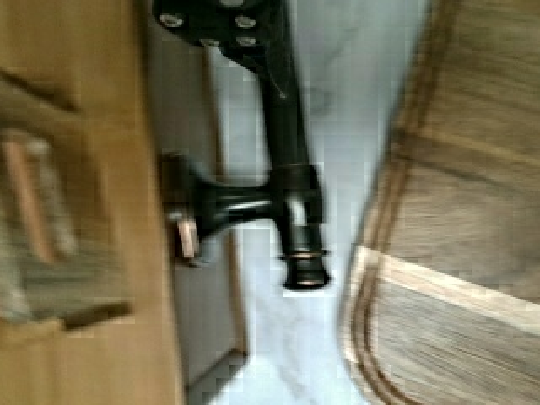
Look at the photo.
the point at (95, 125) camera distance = 7.9 inches
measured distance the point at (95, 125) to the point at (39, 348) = 3.3 inches
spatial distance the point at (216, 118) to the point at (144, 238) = 5.6 inches
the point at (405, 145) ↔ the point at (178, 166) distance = 5.4 inches
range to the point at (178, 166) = 8.8 inches
